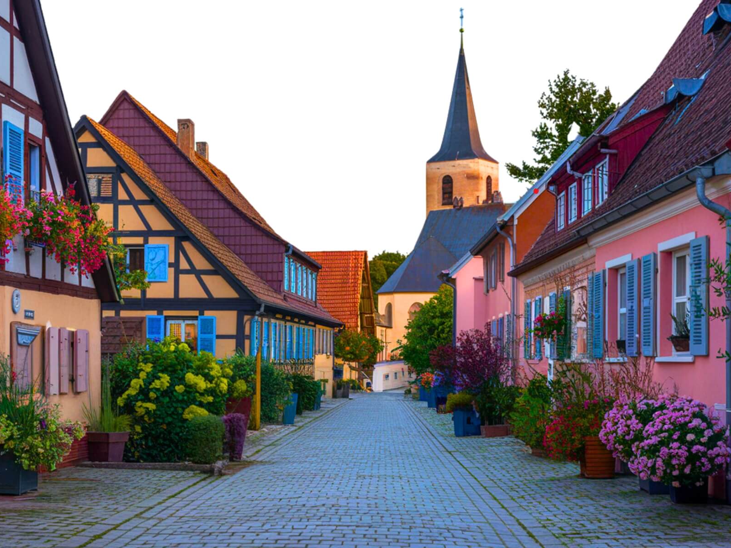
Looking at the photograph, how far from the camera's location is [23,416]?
436 inches

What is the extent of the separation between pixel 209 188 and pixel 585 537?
24170 mm

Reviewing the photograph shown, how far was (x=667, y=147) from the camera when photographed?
13.9 meters

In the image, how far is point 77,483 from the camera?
12222 mm

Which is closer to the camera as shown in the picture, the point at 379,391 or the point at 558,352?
the point at 558,352

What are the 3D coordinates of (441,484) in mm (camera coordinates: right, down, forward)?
(948, 2638, 12828)

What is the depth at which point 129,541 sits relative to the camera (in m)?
8.36

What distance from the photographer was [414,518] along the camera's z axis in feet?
31.3

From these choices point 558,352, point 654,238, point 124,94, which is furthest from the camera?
point 124,94

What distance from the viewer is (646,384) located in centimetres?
1287

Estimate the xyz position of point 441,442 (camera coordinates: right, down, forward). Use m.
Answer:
(1.49, 3.32, 20.10)

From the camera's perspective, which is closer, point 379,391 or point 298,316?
point 298,316

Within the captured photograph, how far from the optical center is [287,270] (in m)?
33.6

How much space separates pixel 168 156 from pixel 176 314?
618 centimetres

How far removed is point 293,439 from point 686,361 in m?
11.1

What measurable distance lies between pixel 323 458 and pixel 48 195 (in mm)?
6014

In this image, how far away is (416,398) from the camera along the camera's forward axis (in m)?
47.1

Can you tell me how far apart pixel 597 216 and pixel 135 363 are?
7.39 metres

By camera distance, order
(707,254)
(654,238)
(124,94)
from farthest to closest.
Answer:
1. (124,94)
2. (654,238)
3. (707,254)

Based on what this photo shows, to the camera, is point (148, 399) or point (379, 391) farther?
point (379, 391)

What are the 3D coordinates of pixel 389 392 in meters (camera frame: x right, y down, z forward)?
(1.36, 6.89, 59.33)

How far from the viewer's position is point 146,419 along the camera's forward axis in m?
15.1

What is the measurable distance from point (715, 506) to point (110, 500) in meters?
6.19
